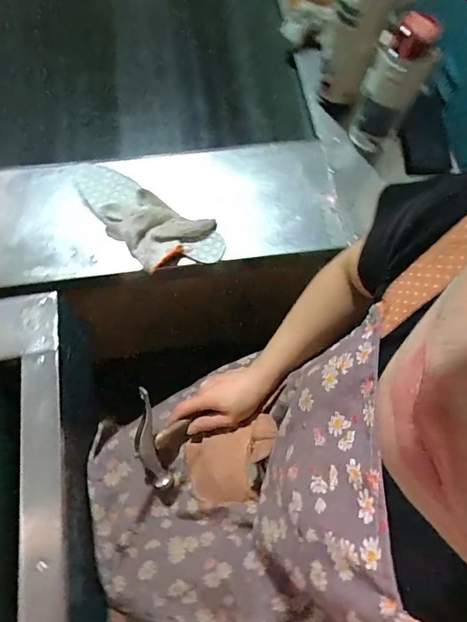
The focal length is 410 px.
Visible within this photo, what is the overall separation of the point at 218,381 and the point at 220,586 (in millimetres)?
253

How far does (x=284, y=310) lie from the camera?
65.1 centimetres

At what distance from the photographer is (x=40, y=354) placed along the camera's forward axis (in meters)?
0.54

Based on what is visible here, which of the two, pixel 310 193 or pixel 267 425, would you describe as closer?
pixel 267 425

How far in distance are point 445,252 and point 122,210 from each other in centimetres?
48.6

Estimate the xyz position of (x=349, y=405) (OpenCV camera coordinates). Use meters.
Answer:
(0.092, 0.075, 0.328)

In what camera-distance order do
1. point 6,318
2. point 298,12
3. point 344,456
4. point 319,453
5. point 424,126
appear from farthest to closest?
point 298,12
point 424,126
point 6,318
point 319,453
point 344,456

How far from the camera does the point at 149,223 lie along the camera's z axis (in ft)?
1.96

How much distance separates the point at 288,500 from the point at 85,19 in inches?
39.47

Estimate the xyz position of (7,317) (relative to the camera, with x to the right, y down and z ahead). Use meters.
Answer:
(-0.303, 0.008, 0.554)

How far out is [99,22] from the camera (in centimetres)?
88.6

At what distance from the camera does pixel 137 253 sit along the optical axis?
23.75 inches

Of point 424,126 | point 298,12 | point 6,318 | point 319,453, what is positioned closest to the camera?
point 319,453

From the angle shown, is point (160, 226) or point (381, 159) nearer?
point (160, 226)

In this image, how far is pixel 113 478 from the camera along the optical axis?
0.57 metres

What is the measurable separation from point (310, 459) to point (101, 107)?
0.71 meters

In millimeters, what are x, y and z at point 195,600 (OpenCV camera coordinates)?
(-49, 372, 533)

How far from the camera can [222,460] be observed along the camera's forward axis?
0.55 meters

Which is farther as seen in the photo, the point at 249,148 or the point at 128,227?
the point at 249,148

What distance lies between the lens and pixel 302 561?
0.35 m

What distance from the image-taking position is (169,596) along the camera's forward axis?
1.728ft

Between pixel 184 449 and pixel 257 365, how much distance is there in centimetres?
15.4

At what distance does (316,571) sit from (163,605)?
299 mm
